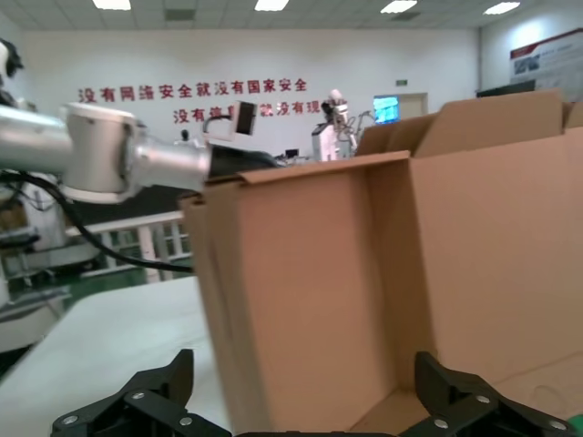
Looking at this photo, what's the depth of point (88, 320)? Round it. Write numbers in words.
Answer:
fifty-five centimetres
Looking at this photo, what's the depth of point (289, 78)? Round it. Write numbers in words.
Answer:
five hundred four centimetres
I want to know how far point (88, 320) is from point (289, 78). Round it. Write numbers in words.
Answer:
four hundred ninety-nine centimetres
